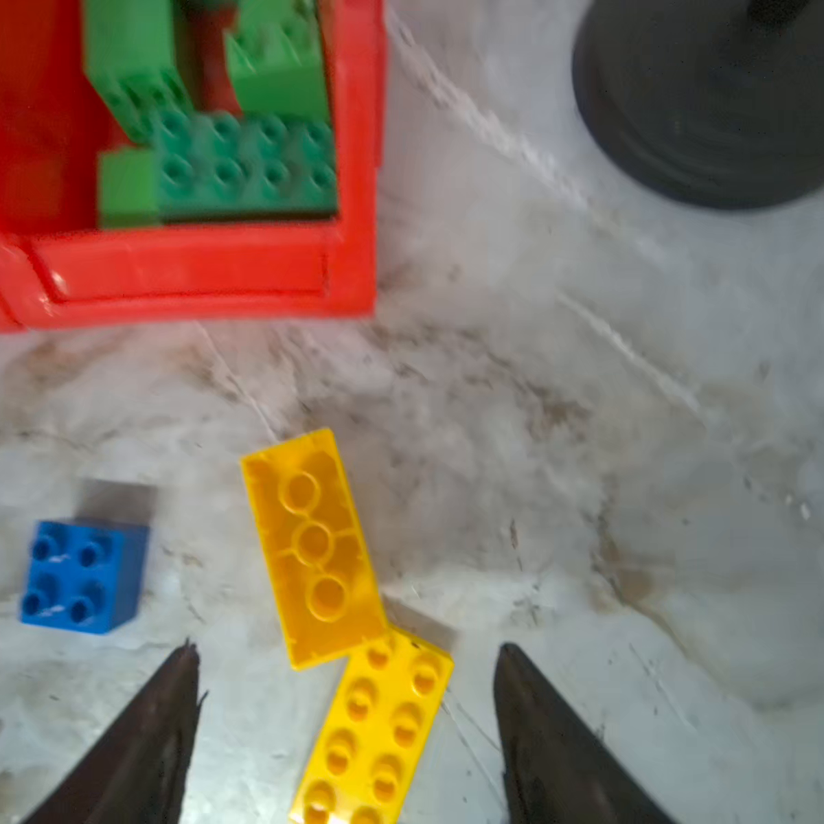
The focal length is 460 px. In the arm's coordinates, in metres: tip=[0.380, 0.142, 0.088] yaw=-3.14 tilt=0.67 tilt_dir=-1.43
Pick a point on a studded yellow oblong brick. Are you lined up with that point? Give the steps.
Studded yellow oblong brick: at (375, 726)
Where the gripper would land if lowered straight down: (358, 614)
Error right in the picture ≈ 0.004 m
Error up in the picture ≈ -0.034 m
Picture right, in the arm's axes = (cos(yaw), sin(yaw)) = (cos(-3.14), sin(-3.14)) = (-1.000, -0.002)
Picture up, in the arm's axes = (-sin(yaw), cos(yaw)) = (0.002, -1.000)
Move = error right × picture right + error up × picture up = 0.004 × (-1.000, -0.002) + (-0.034) × (0.002, -1.000) = (-0.004, 0.034) m
Goal = tip + move = (0.380, 0.142) + (-0.004, 0.034) = (0.376, 0.176) m
Length of the move = √((-0.004)² + 0.034²) = 0.034 m
Lined up (within 0.02 m)? 0.034 ≥ 0.02, so no
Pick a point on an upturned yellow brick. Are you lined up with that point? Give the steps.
Upturned yellow brick: at (310, 548)
Where the gripper would land if lowered straight down: (358, 614)
Error right in the picture ≈ -0.015 m
Error up in the picture ≈ 0.018 m
Picture right, in the arm's axes = (cos(yaw), sin(yaw)) = (cos(-3.14), sin(-3.14)) = (-1.000, -0.002)
Picture up, in the arm's axes = (-sin(yaw), cos(yaw)) = (0.002, -1.000)
Move = error right × picture right + error up × picture up = -0.015 × (-1.000, -0.002) + 0.018 × (0.002, -1.000) = (0.015, -0.018) m
Goal = tip + move = (0.380, 0.142) + (0.015, -0.018) = (0.395, 0.124) m
Length of the move = √(0.015² + (-0.018)²) = 0.023 m
Lined up (within 0.02 m)? 0.023 ≥ 0.02, so no
